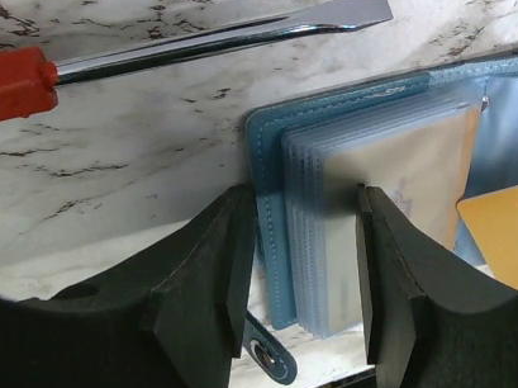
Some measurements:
<question>How far apart are the jaw tips and the screwdriver at (0, 86) in cm? Answer in JSON.</question>
<answer>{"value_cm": 8.5}</answer>
<question>Is the wallet at (516, 118) right of the gripper or left of it? Answer in JSON.</question>
<answer>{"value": "right"}</answer>
